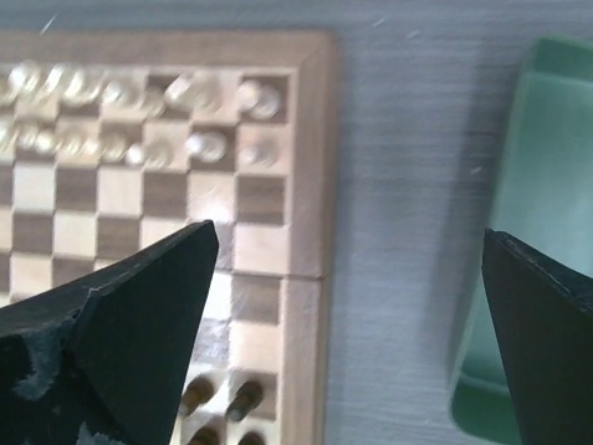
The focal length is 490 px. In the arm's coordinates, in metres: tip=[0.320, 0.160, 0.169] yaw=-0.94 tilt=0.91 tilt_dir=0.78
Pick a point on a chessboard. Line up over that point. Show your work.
Chessboard: at (100, 141)
Going straight down, the gripper lands at: (396, 218)
Gap right in the picture ≈ -0.177 m
Gap up in the picture ≈ 0.045 m
Picture right, in the arm's axes = (cos(yaw), sin(yaw)) = (cos(-0.94), sin(-0.94)) = (0.590, -0.808)
Picture up, in the arm's axes = (-sin(yaw), cos(yaw)) = (0.808, 0.590)
Move = gap right · picture right + gap up · picture up = -0.177 · (0.590, -0.808) + 0.045 · (0.808, 0.590) = (-0.068, 0.170) m
Goal = tip + move = (0.320, 0.160) + (-0.068, 0.170) = (0.252, 0.330) m
Length of the move = √((-0.068)² + 0.170²) = 0.183 m
Lined up to begin with (within 0.02 m)? 0.183 ≥ 0.02, so no
